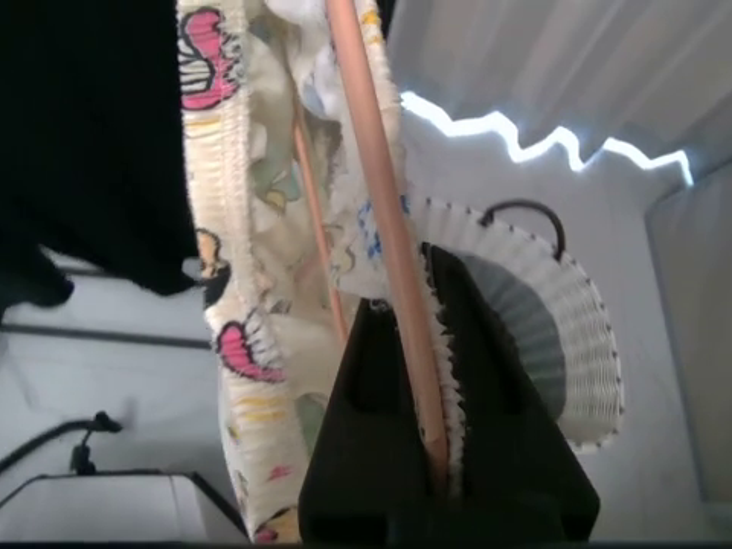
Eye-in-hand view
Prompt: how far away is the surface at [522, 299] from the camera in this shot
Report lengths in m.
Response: 0.970 meters.

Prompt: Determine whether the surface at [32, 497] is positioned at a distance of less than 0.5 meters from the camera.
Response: Nope.

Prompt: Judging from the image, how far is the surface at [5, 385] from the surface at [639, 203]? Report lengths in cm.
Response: 167.7 centimeters.

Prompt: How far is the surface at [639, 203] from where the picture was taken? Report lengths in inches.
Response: 56.4 inches.

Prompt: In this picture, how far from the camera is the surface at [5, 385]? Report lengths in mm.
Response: 1039 millimeters.

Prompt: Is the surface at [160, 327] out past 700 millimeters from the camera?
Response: Yep.

